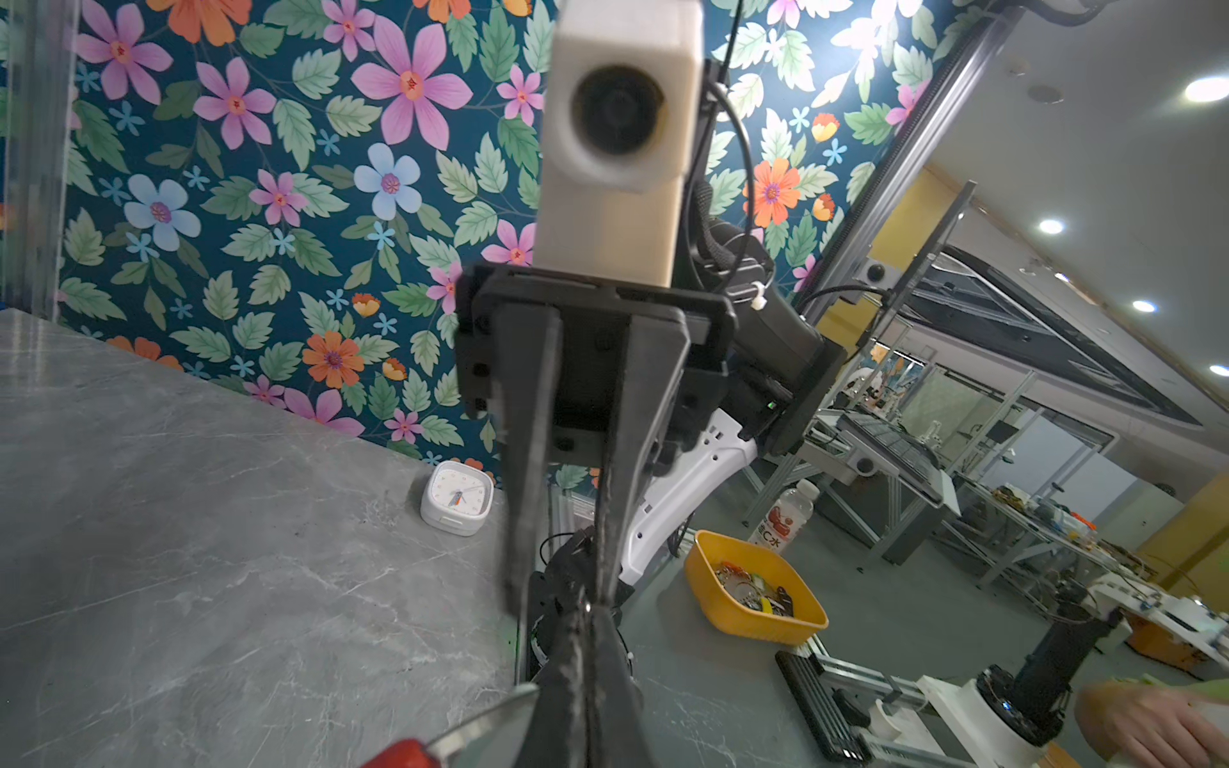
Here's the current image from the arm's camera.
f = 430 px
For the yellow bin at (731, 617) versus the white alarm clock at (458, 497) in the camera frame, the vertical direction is down.
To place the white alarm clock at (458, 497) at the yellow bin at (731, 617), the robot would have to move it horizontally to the right in the image.
